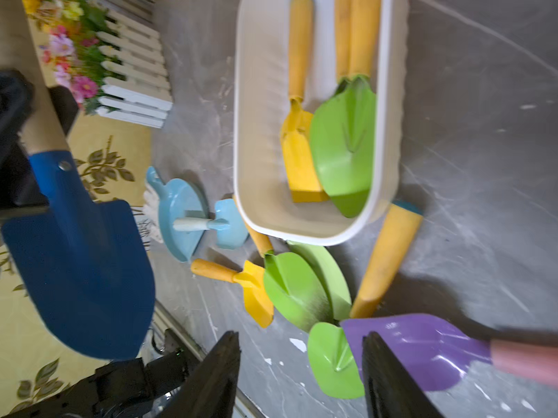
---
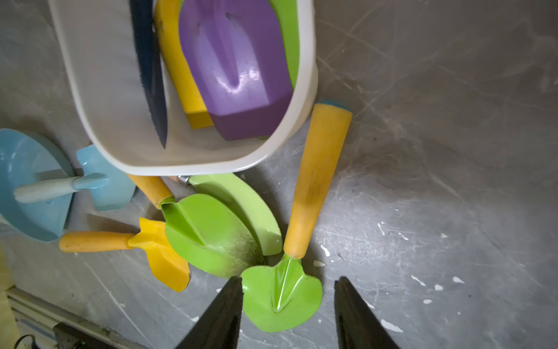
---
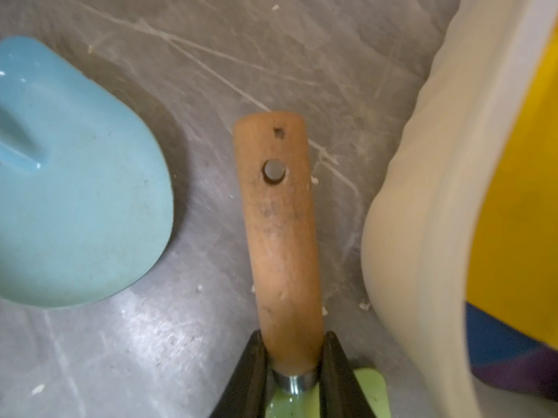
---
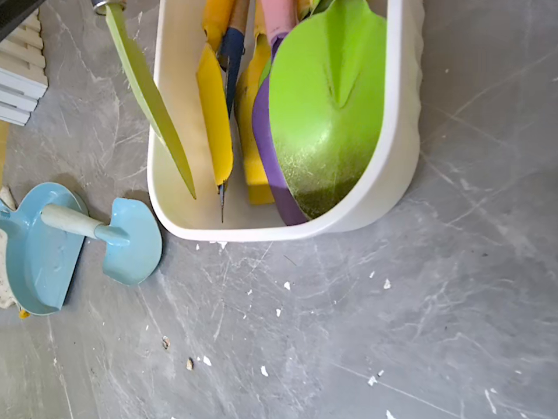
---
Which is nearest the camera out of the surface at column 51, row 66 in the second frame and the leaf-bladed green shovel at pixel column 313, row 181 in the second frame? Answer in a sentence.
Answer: It looks like the leaf-bladed green shovel at pixel column 313, row 181 in the second frame is nearer.
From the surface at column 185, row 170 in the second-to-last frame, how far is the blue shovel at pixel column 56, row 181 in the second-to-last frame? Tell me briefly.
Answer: roughly 4.7 cm
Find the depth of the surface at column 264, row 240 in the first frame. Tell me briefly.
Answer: Close to 29.2 cm.
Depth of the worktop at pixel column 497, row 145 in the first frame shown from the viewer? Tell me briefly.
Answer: It's 15.0 cm away.
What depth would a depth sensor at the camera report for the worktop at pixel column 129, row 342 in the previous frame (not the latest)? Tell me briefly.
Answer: 9.7 cm or so.
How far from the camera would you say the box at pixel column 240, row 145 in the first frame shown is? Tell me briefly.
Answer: Maybe 25.6 cm.
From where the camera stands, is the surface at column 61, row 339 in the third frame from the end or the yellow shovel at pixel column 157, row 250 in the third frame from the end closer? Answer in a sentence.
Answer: The yellow shovel at pixel column 157, row 250 in the third frame from the end is nearer the lens.
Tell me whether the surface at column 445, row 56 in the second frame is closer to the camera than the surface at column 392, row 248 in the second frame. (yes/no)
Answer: yes
